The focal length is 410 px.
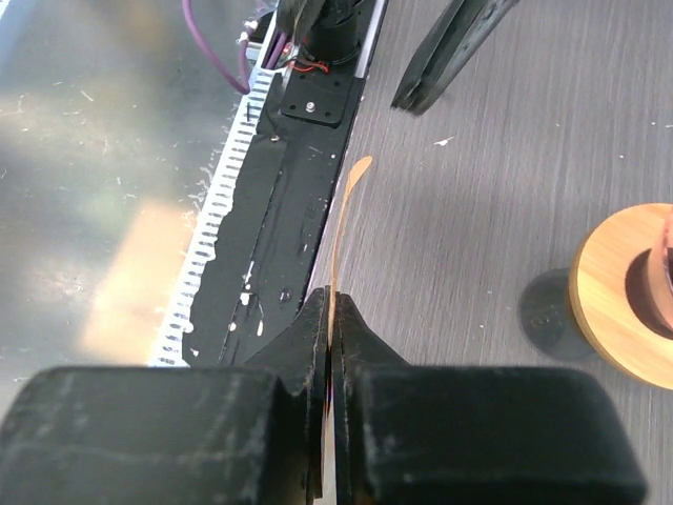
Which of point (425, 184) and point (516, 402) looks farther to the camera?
point (425, 184)

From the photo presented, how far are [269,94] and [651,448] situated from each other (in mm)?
510

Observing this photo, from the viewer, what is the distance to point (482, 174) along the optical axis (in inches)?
16.98

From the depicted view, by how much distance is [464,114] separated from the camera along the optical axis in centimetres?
45.0

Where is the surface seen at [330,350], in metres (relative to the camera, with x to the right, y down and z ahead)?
(-0.002, 0.024, 0.100)

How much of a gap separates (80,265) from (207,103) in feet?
0.73

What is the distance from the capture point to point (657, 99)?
0.45m

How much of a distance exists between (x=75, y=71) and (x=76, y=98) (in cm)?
3.9

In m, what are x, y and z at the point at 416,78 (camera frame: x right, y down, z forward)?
(0.021, -0.047, 0.111)

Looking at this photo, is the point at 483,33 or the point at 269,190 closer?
the point at 483,33

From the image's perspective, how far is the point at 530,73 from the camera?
0.46 metres

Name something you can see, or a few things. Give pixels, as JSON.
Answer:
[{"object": "coffee filter", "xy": [346, 202]}]

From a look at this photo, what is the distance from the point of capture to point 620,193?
1.377ft

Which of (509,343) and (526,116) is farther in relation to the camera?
(526,116)

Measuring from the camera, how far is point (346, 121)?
45.3 cm

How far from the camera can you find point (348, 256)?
1.361ft

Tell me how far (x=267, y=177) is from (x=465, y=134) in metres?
0.22

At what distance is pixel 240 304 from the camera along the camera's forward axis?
0.41m
